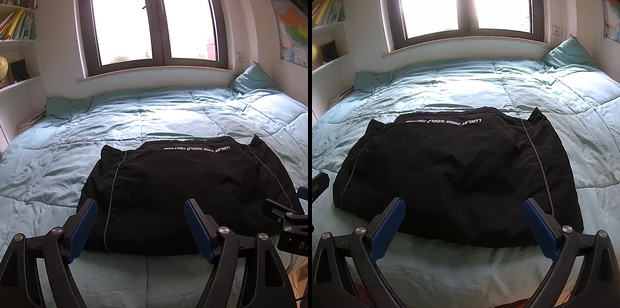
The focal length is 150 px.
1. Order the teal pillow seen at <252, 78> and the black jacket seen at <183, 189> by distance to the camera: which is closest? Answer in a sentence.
Weighing the teal pillow seen at <252, 78> against the black jacket seen at <183, 189> for camera distance, the nearer is the black jacket.
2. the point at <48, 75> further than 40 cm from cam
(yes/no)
yes
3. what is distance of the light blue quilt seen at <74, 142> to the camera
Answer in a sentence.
The light blue quilt seen at <74, 142> sits 59.0 cm from the camera.
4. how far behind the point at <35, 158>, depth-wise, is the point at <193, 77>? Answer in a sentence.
From the viewpoint, the point at <193, 77> is farther than the point at <35, 158> by approximately 53.2 cm.
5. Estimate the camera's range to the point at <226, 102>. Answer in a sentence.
In camera coordinates, the point at <226, 102> has a depth of 93.0 cm.
